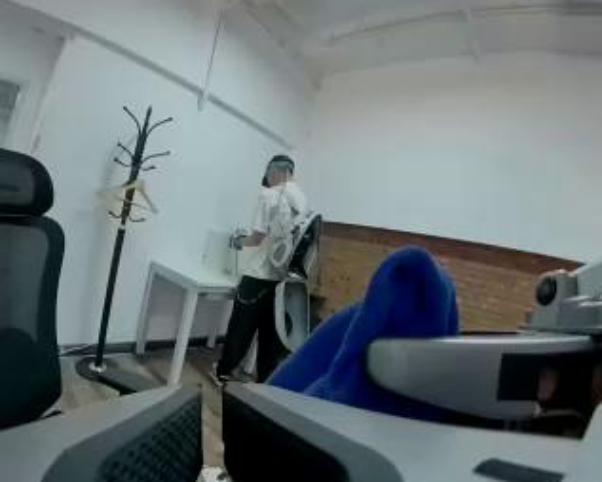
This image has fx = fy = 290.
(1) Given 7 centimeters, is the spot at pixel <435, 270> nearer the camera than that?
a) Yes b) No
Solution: b
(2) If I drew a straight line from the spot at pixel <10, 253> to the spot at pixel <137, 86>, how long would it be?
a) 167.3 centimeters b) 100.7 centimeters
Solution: a
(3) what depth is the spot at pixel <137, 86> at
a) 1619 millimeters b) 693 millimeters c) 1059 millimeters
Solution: a
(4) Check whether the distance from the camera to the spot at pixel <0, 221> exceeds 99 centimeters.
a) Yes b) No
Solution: b
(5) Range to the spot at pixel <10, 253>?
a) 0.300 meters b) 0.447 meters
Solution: b
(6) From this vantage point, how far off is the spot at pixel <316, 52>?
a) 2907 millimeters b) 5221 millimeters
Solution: a
